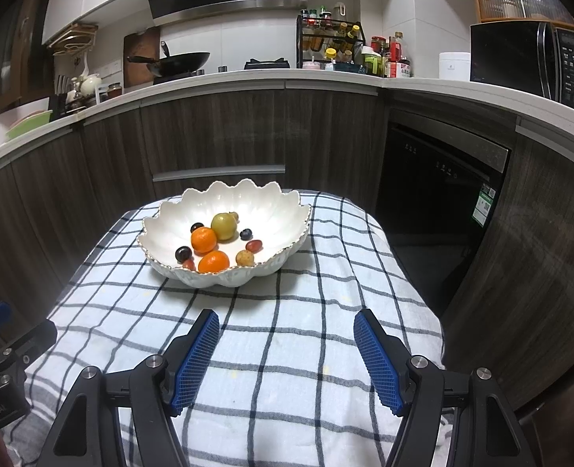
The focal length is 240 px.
[request] Work out whether pixel (350, 84) or pixel (278, 266) is the more distant one.
Options: pixel (278, 266) | pixel (350, 84)
[reply] pixel (350, 84)
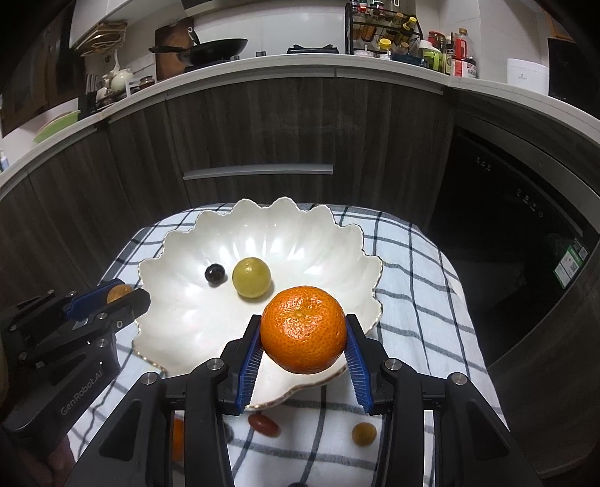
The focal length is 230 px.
[request] Work out whether pixel (270, 344) or pixel (309, 65) is the more distant one.
Options: pixel (270, 344) | pixel (309, 65)
[reply] pixel (309, 65)
